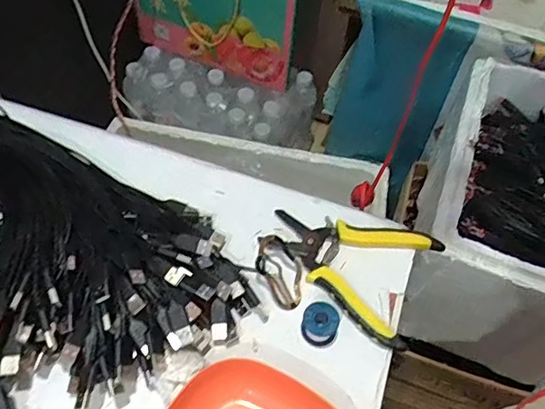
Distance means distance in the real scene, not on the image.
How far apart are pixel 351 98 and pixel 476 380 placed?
17.82 inches

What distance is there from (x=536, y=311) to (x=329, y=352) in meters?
0.249

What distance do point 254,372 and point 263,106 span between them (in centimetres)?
66.6

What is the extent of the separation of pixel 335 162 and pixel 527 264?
0.455m

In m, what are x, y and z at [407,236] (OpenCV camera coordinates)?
(0.128, 0.030, 0.477)

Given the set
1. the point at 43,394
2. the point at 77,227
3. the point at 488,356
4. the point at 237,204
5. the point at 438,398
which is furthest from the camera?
the point at 438,398

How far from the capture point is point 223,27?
91.8 cm

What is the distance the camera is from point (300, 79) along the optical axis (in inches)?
39.82

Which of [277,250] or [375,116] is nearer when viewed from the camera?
[277,250]

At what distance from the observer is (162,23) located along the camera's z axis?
3.181ft

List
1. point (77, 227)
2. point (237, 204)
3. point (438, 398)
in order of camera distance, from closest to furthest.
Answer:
1. point (77, 227)
2. point (237, 204)
3. point (438, 398)

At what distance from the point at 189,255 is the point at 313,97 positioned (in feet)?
2.255

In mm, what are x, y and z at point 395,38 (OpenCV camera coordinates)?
(172, -231, 705)

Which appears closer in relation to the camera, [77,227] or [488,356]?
[77,227]

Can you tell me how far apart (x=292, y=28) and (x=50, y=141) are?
501mm

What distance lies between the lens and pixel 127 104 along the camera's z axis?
94.2cm

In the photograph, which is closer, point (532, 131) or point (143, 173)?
point (143, 173)

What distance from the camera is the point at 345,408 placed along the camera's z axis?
40.1 centimetres

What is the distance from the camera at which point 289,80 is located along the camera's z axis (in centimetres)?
100.0

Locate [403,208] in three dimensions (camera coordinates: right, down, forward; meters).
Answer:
(0.213, 0.006, 0.822)

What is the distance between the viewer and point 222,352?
426 mm

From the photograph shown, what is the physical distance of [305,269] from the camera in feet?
1.523

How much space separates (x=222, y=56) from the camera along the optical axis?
0.975 m
